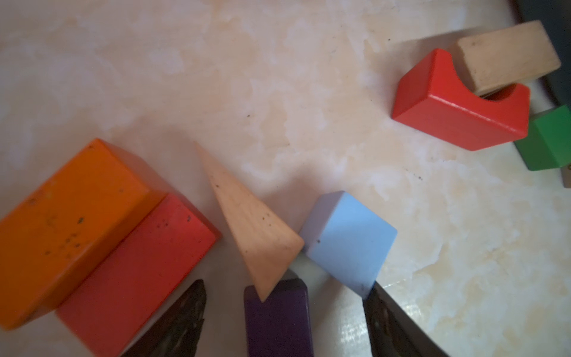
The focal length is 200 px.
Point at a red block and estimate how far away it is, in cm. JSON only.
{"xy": [132, 269], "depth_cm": 8.1}
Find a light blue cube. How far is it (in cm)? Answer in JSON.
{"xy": [349, 238], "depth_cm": 8.2}
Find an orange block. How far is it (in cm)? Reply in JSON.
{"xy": [70, 210], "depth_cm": 7.2}
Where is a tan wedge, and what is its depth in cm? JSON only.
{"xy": [253, 228], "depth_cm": 7.7}
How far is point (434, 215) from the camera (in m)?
0.120
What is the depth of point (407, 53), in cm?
13.6
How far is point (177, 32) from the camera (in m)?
0.118
